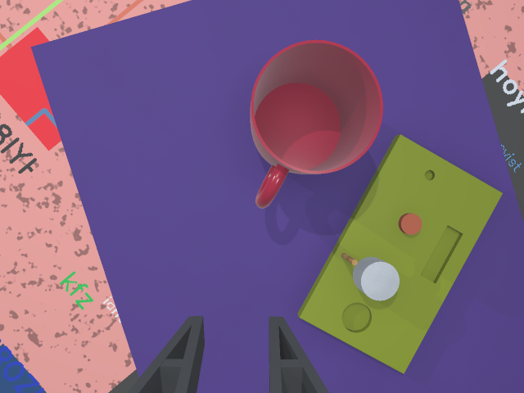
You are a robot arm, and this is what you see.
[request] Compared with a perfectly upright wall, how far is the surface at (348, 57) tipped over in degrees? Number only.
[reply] 1
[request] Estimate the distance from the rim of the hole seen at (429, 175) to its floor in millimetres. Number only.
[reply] 5
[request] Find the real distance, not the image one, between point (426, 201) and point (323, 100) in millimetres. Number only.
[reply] 125
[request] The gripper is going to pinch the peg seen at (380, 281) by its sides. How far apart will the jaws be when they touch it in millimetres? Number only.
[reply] 32
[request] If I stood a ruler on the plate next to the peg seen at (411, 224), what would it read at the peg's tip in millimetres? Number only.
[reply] 7
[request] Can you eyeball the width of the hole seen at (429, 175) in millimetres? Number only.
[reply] 9
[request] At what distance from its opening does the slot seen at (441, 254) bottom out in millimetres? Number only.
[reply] 5
